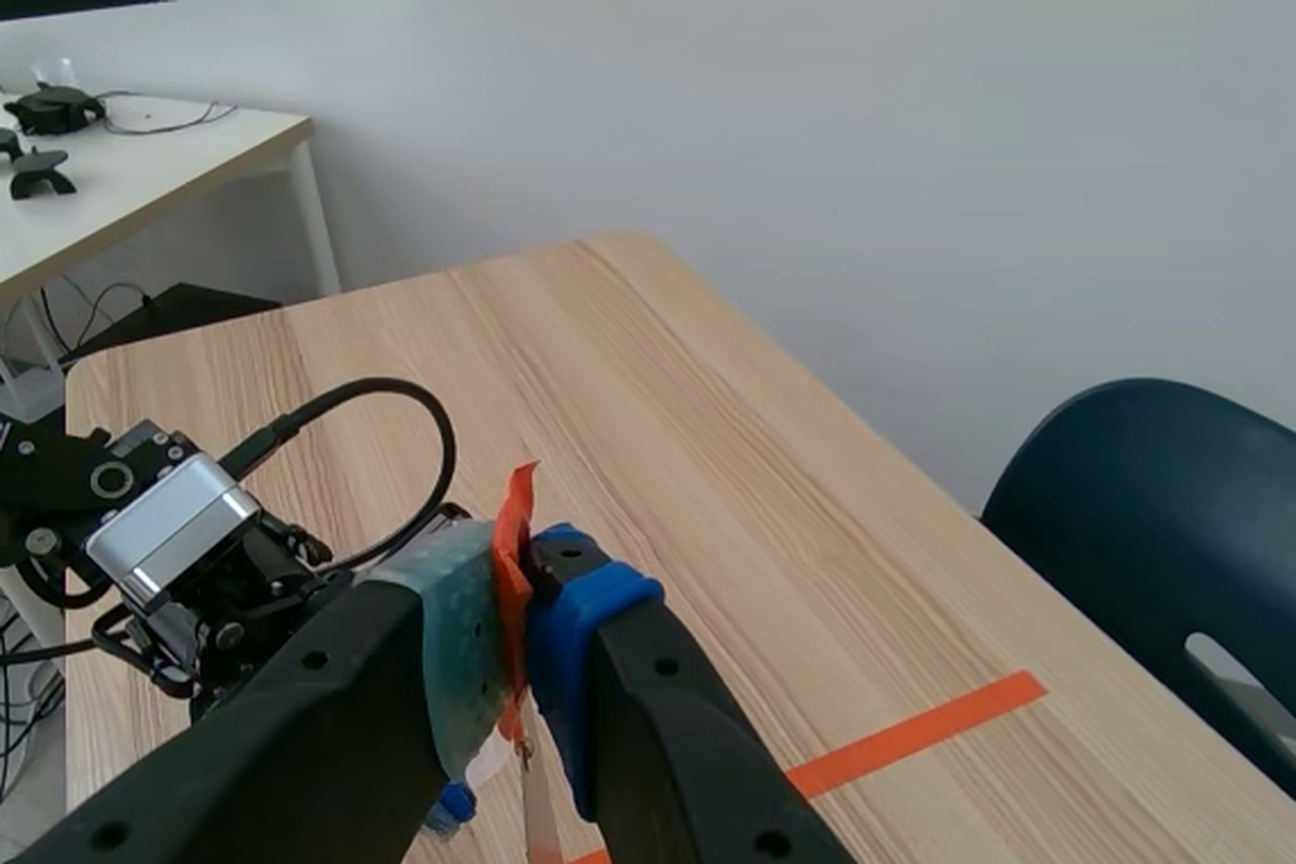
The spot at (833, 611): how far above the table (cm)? Its height is 0.0 centimeters.
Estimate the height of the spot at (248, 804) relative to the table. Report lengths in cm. It's 36.7 centimeters up.
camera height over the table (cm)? The camera is at 43.0 centimeters.
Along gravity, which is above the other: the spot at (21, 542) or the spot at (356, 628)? The spot at (356, 628) is higher.
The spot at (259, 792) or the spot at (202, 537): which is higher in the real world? The spot at (259, 792) is higher.
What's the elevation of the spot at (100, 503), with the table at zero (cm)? It's 21.5 centimeters up.
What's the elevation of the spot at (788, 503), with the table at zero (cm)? Its height is 0.0 centimeters.
